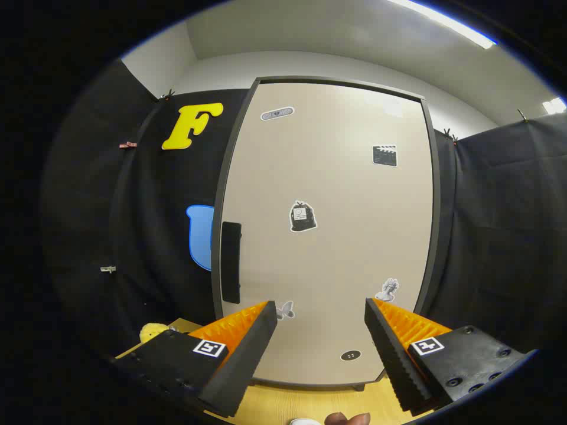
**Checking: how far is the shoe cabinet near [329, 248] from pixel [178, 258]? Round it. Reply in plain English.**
The shoe cabinet near [329, 248] and pixel [178, 258] sit about 0.74 m from each other.

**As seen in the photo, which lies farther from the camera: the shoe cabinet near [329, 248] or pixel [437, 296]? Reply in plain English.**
Of the shoe cabinet near [329, 248] and pixel [437, 296], the more remote from the camera is pixel [437, 296].

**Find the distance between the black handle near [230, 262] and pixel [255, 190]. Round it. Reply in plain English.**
The vector from the black handle near [230, 262] to pixel [255, 190] has a length of 0.13 m.

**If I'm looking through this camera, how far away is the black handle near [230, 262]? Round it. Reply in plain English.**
From the viewpoint of this photo, the black handle near [230, 262] is 0.28 m away.

